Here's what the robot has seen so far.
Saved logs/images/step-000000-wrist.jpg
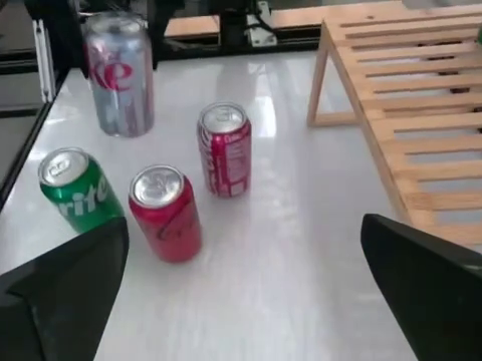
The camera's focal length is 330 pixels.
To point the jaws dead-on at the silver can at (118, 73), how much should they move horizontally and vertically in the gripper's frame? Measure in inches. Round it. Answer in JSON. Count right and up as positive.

{"right_in": -4, "up_in": 2}

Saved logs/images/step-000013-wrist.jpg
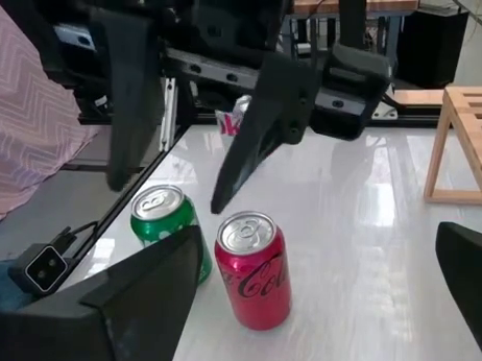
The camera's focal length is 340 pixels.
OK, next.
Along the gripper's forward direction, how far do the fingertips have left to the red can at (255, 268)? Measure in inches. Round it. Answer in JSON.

{"result_in": 6}

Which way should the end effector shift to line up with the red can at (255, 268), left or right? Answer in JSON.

{"result": "left"}

